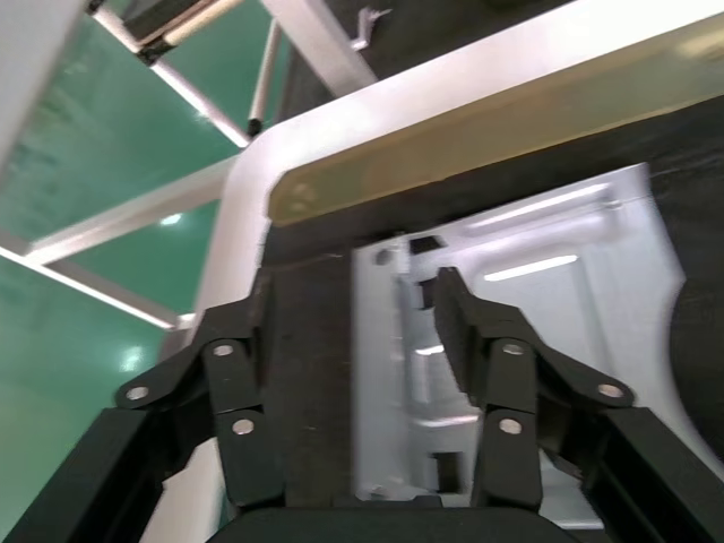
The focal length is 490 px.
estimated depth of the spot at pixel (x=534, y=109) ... 9.0in
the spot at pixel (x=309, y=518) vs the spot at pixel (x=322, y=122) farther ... The spot at pixel (x=322, y=122)
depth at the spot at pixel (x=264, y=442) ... 3.5in
